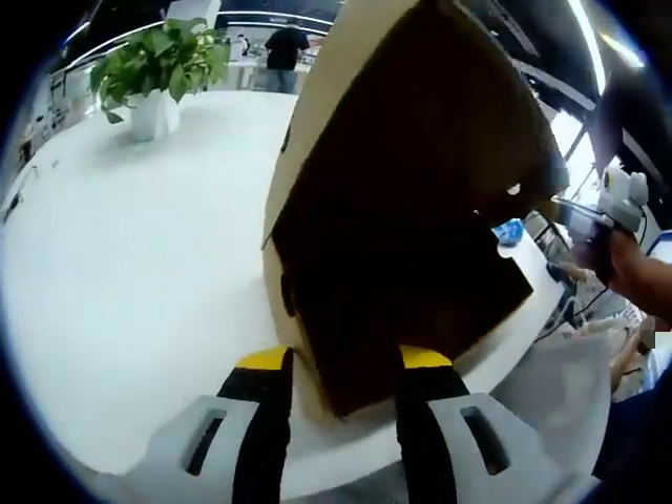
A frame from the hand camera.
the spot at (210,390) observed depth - 130 millimetres
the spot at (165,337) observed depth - 140 millimetres
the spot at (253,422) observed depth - 45 millimetres
